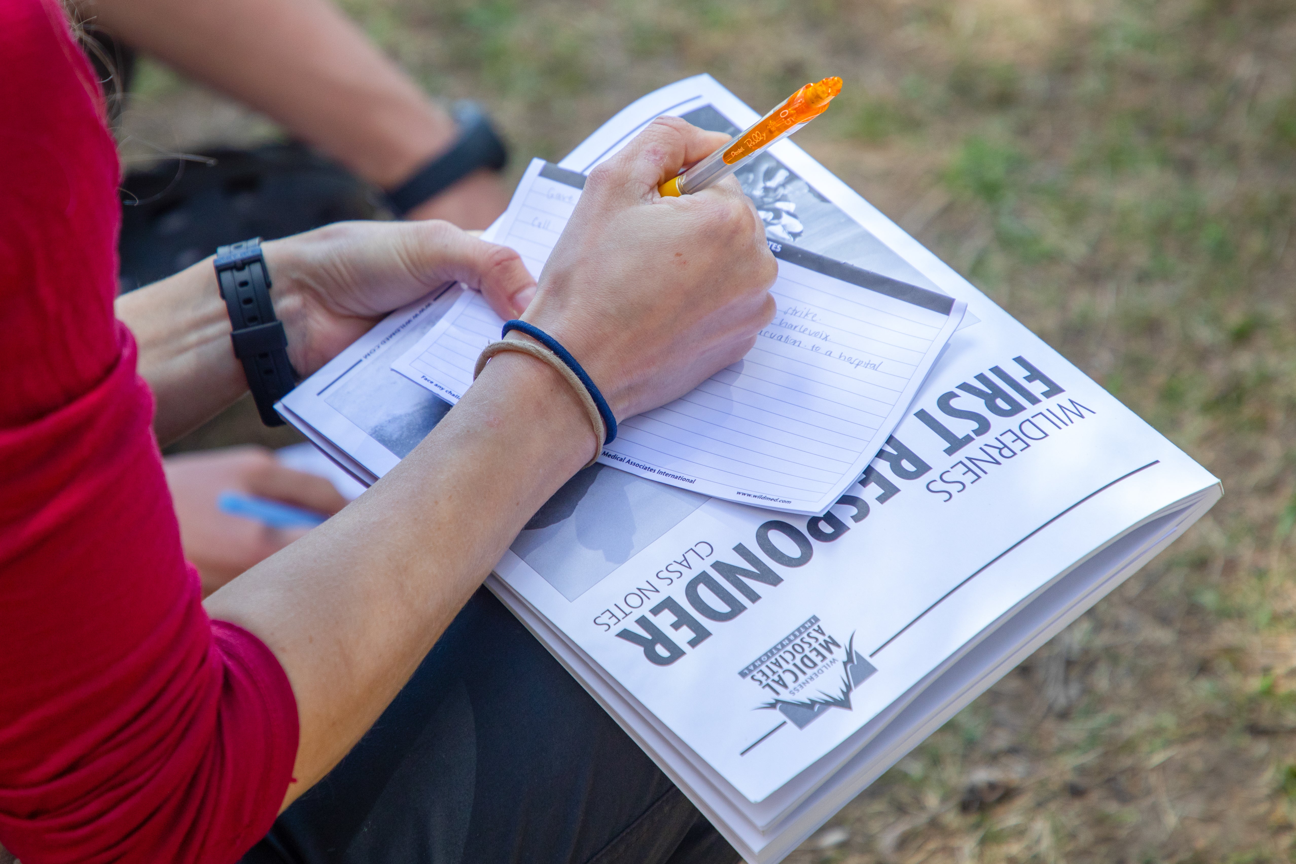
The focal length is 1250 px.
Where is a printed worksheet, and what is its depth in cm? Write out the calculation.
Pixel: (757, 397)
Edges: (442, 319), (909, 400)
Apparent span = √((909 − 442)² + (400 − 319)²) = 474 px
Actual span ≈ 16.7 cm
Distance = focal length × actual span ÷ apparent span = 1250 × 16.7 ÷ 474 = 44.0 cm
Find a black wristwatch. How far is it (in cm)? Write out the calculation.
Pixel: (255, 325)
Edges: (235, 244), (279, 425)
Apparent span = √((279 − 235)² + (425 − 244)²) = 186 px
Actual span ≈ 7.1 cm
Distance = focal length × actual span ÷ apparent span = 1250 × 7.1 ÷ 186 = 47.7 cm
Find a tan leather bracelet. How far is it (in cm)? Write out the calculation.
Pixel: (563, 372)
Edges: (500, 339), (607, 429)
Apparent span = √((607 − 500)² + (429 − 339)²) = 140 px
Actual span ≈ 4.5 cm
Distance = focal length × actual span ÷ apparent span = 1250 × 4.5 ÷ 140 = 40.2 cm
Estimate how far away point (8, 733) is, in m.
0.318
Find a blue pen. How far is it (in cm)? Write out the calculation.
Pixel: (267, 511)
Edges: (217, 500), (320, 522)
Apparent span = √((320 − 217)² + (522 − 500)²) = 105 px
Actual span ≈ 5.3 cm
Distance = focal length × actual span ÷ apparent span = 1250 × 5.3 ÷ 105 = 63.1 cm
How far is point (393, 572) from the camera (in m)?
0.373
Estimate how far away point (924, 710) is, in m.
0.390
